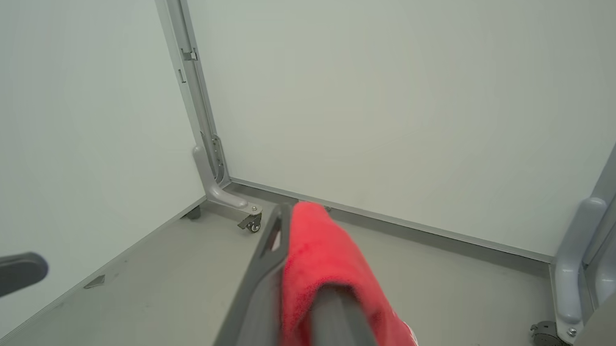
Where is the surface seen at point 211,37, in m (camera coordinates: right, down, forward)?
(-0.266, -0.374, 0.825)

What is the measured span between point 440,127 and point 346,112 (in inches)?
8.22

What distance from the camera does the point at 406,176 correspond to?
0.74 m

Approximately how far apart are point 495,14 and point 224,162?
2.696 ft

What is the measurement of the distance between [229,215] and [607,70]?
936mm

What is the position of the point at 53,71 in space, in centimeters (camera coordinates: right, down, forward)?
(-49.6, -20.0, 54.7)

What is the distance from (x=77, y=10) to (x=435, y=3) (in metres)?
0.69

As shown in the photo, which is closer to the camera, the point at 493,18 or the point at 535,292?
the point at 493,18

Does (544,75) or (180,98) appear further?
(180,98)

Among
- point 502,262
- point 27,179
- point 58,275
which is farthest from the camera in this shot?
point 502,262

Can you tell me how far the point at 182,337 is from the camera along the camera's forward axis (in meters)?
0.62

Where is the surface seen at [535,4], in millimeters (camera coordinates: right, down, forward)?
(360, -268, 503)

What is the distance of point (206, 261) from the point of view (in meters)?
0.82

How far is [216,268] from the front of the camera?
78.9 centimetres

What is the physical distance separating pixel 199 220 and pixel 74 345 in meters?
0.47

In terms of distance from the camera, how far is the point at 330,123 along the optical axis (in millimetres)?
773

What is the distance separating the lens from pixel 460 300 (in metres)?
0.66

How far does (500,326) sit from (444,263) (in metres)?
0.18

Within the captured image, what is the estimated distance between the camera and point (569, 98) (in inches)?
21.02

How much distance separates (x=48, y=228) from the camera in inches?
22.86

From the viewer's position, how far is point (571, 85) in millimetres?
526

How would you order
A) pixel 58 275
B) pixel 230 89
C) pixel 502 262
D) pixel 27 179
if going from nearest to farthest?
pixel 27 179
pixel 58 275
pixel 502 262
pixel 230 89

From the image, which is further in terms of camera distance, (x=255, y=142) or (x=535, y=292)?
(x=255, y=142)
